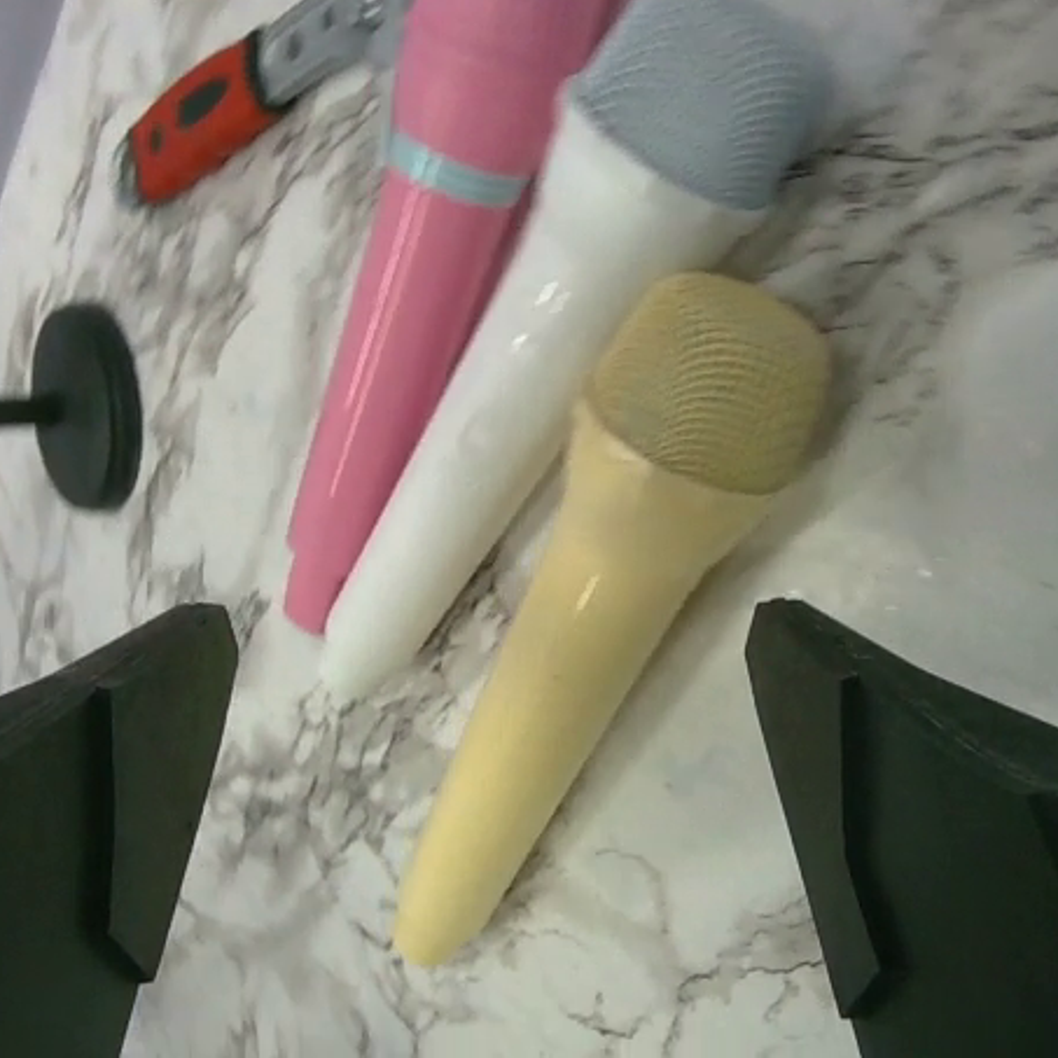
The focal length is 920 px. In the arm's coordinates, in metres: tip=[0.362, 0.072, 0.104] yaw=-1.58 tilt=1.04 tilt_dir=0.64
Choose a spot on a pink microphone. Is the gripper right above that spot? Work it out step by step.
Pink microphone: pixel (507, 17)
Where the gripper would land: (705, 571)
Offset right in the picture ≈ -0.045 m
Offset up in the picture ≈ 0.121 m
Picture right, in the arm's axes = (cos(yaw), sin(yaw)) = (cos(-1.58), sin(-1.58)) = (-0.009, -1.000)
Picture up, in the arm's axes = (-sin(yaw), cos(yaw)) = (1.000, -0.009)
Move = offset right * picture right + offset up * picture up = -0.045 * (-0.009, -1.000) + 0.121 * (1.000, -0.009) = (0.121, 0.044) m
Goal = tip + move = (0.362, 0.072) + (0.121, 0.044) = (0.483, 0.116) m
Length of the move = sqrt(0.121^2 + 0.044^2) = 0.129 m
Lined up (within 0.02 m)? 0.129 >= 0.02, so no
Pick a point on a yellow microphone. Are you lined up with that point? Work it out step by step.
Yellow microphone: pixel (694, 416)
Where the gripper would land: (705, 571)
Offset right in the picture ≈ 0.008 m
Offset up in the picture ≈ 0.032 m
Picture right, in the arm's axes = (cos(yaw), sin(yaw)) = (cos(-1.58), sin(-1.58)) = (-0.009, -1.000)
Picture up, in the arm's axes = (-sin(yaw), cos(yaw)) = (1.000, -0.009)
Move = offset right * picture right + offset up * picture up = 0.008 * (-0.009, -1.000) + 0.032 * (1.000, -0.009) = (0.032, -0.008) m
Goal = tip + move = (0.362, 0.072) + (0.032, -0.008) = (0.394, 0.064) m
Length of the move = sqrt(0.032^2 + (-0.008)^2) = 0.033 m
Lined up (within 0.02 m)? 0.033 >= 0.02, so no
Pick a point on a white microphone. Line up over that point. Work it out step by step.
White microphone: pixel (699, 99)
Where the gripper would land: (705, 571)
Offset right in the picture ≈ 0.007 m
Offset up in the picture ≈ 0.090 m
Picture right, in the arm's axes = (cos(yaw), sin(yaw)) = (cos(-1.58), sin(-1.58)) = (-0.009, -1.000)
Picture up, in the arm's axes = (-sin(yaw), cos(yaw)) = (1.000, -0.009)
Move = offset right * picture right + offset up * picture up = 0.007 * (-0.009, -1.000) + 0.090 * (1.000, -0.009) = (0.090, -0.008) m
Goal = tip + move = (0.362, 0.072) + (0.090, -0.008) = (0.452, 0.064) m
Length of the move = sqrt(0.090^2 + (-0.008)^2) = 0.090 m
Lined up already (within 0.02 m)? 0.090 >= 0.02, so no
